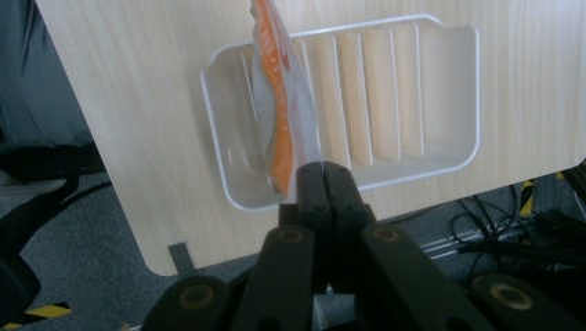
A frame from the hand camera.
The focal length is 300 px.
<question>Quick one: depth of the white ribbed tray @ 442,88?</question>
<answer>I'd estimate 29.8 cm.</answer>
<question>Quick one: depth of the spot at pixel 127,298?</question>
<answer>I'd estimate 102.3 cm.</answer>
<question>Quick one: depth of the spot at pixel 248,215?</question>
<answer>I'd estimate 35.5 cm.</answer>
